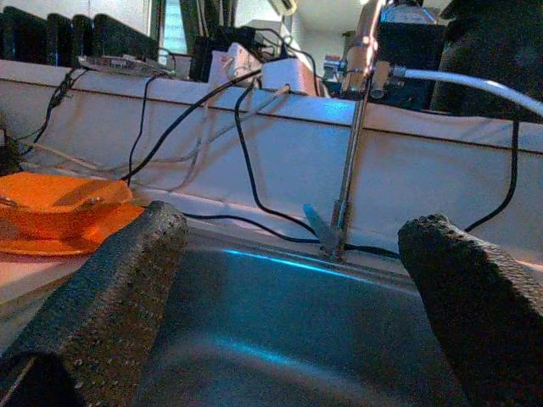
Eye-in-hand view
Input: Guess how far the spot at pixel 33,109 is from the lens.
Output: 65.1 cm
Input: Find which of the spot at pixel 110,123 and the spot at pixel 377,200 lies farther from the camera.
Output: the spot at pixel 110,123
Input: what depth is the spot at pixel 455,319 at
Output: 7.6 cm
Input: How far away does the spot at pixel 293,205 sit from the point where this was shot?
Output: 53.7 cm
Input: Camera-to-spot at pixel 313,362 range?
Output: 47.3 cm
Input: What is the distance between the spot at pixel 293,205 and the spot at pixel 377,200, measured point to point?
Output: 12.9 cm
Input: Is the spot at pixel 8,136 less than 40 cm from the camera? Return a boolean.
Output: false
